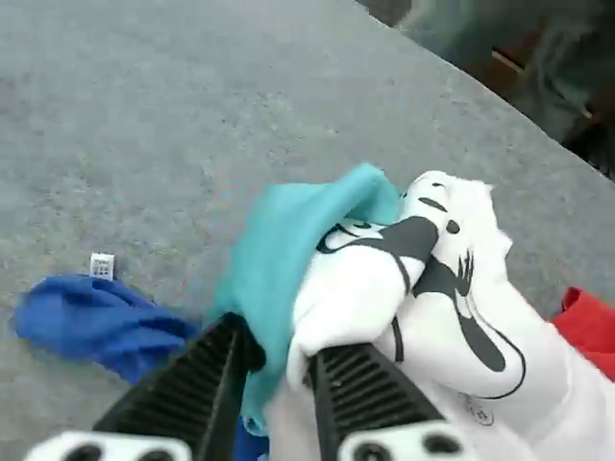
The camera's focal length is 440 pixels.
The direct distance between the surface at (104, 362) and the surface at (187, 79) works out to 7.8 inches.
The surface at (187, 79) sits 12.5 inches from the camera.
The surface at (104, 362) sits 9.7 inches from the camera.
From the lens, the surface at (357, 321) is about 4.1 inches away.
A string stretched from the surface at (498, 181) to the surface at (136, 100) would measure 10.5 inches.
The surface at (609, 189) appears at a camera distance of 13.0 inches.
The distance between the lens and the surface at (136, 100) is 12.2 inches.
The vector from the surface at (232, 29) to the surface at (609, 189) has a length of 12.2 inches.
